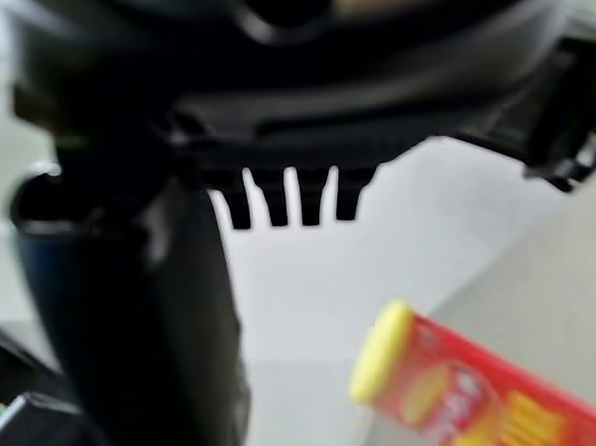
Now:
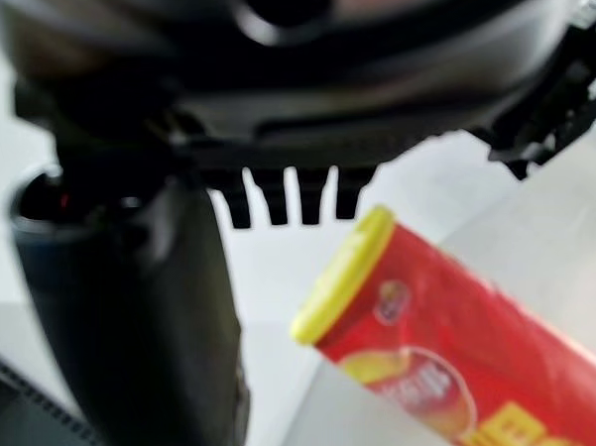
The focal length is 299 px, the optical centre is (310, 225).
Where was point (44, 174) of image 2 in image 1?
on the gripper
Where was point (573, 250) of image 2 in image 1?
out of view
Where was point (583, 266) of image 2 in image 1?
out of view
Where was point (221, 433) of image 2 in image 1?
on the gripper
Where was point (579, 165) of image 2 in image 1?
out of view
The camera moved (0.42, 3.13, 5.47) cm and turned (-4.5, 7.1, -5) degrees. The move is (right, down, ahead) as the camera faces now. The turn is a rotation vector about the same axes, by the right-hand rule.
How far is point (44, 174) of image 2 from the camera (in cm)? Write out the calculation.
In image 1: it moves with the camera, so can't triangulate
Depth ≈ 6.1 cm
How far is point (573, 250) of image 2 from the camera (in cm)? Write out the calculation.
In image 1: out of view, so can't triangulate
Depth ≈ 33.9 cm
